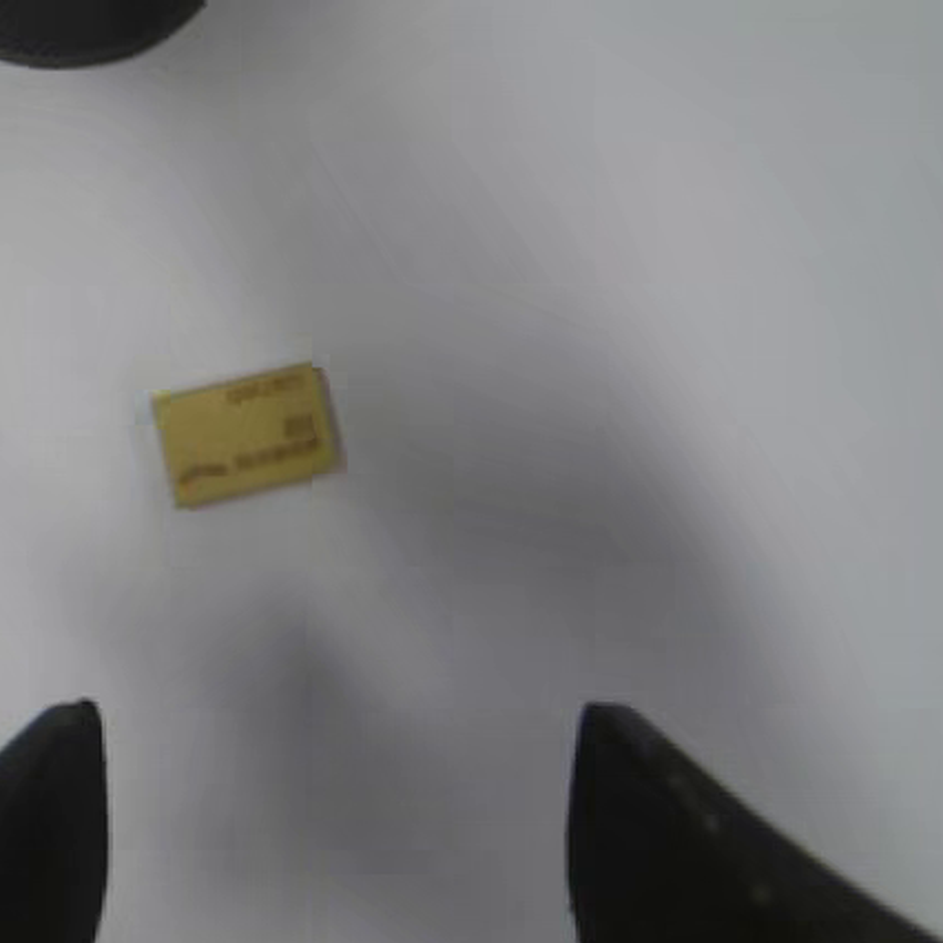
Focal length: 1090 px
<question>Find the gripper displacement, left-right and up-down in the camera view, that aligns it with the yellow eraser. [cm] Answer in JSON. Count right and up as positive.</question>
<answer>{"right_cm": -1.4, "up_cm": 1.1}</answer>
<question>Along the approach direction, how far must the gripper still advance to reach the yellow eraser? [cm] Answer in JSON.</question>
<answer>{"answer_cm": 10.1}</answer>
